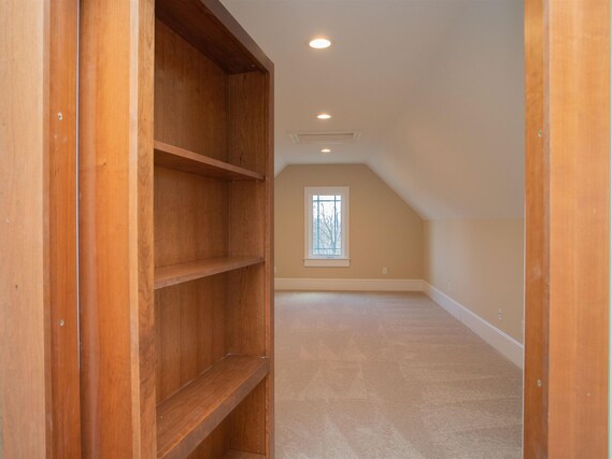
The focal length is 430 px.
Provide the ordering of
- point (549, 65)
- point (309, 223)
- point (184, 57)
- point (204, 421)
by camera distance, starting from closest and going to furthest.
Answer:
point (549, 65)
point (204, 421)
point (184, 57)
point (309, 223)

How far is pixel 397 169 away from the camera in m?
6.03

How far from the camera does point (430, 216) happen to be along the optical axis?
676 cm

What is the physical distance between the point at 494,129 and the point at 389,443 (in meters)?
2.06

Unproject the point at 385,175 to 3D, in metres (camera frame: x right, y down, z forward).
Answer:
(1.33, -0.90, 7.13)

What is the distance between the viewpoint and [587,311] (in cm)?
88

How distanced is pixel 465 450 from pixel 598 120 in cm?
199

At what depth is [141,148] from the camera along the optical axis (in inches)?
39.9

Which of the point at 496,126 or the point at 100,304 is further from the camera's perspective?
the point at 496,126

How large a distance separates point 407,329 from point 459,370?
1401mm

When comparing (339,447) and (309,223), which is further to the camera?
(309,223)

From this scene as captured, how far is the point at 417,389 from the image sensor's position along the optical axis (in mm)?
3141

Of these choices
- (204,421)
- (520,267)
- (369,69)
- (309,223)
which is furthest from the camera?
(309,223)

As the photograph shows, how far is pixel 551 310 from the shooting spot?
89cm

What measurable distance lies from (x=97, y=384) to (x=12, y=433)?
0.18 m

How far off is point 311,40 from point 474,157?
1699 mm

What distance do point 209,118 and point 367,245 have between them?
6069mm

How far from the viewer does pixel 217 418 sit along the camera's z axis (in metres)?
1.49

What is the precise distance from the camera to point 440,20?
224 centimetres

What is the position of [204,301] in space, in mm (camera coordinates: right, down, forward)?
(-439, 313, 1865)

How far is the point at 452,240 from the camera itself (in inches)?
226

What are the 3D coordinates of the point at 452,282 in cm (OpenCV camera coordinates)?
(197, 71, 576)

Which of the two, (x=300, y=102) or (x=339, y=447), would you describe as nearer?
(x=339, y=447)
